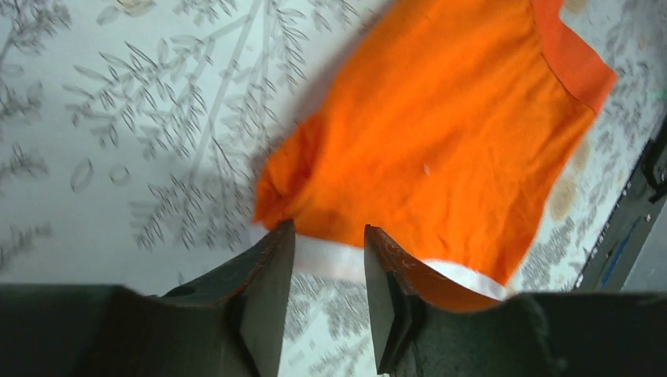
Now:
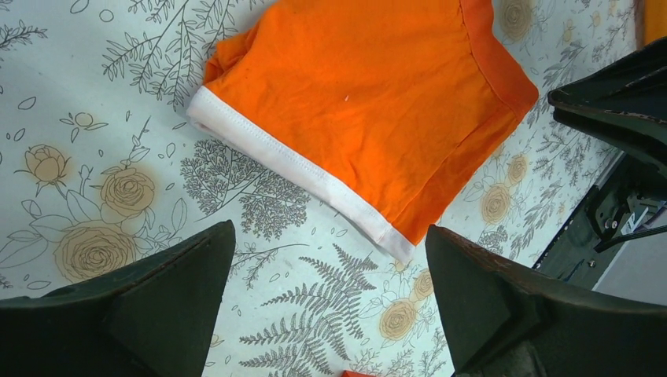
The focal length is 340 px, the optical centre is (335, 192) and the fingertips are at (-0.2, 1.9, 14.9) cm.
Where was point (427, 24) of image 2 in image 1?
[495, 39]
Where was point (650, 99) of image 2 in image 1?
out of view
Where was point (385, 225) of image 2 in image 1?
[473, 276]
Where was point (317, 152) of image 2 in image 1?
[407, 246]
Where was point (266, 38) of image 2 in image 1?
[330, 149]
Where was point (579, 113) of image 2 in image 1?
out of view
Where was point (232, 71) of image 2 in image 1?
[297, 194]
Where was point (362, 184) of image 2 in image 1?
[450, 249]
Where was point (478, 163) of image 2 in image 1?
[556, 175]
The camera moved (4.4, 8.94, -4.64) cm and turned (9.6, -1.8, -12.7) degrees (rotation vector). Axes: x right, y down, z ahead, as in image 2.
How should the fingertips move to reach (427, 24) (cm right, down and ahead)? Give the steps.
Match in image 1: (495, 39)
Lens distortion: small
Corrected for the turn = (495, 39) rotated by (-9.6, 1.8, 12.7) degrees = (523, 139)
Parallax in y = 139 - 24 = 115 px
Pixels from centre = 139 - 192 = -53 px
Depth = (focal length * move down - pixels from centre * move ahead) / parallax = (340 * 8.94 - (-53) * (-4.64)) / 115 = (3039.6 - 245.92) / 115 = 2793.68 / 115 = 24.3 cm
Right of the camera ~ 6.7 cm
Down from the camera ~ -12.1 cm
Offset = (right, down, depth) - fingertips = (6.7, -12.1, 24.3) - (-0.2, 1.9, 14.9) = (6.9, -14.0, 9.4) cm
Is that point where the fingertips would close? no
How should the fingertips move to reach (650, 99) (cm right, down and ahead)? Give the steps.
Match in image 1: out of view, so can't triangulate
Estimated depth ~ 21.2 cm
Right of the camera ~ 20.0 cm
Down from the camera ~ -5.9 cm
Offset = (right, down, depth) - fingertips = (20.0, -5.9, 21.2) - (-0.2, 1.9, 14.9) = (20.2, -7.8, 6.3) cm
Is that point where the fingertips would close? no
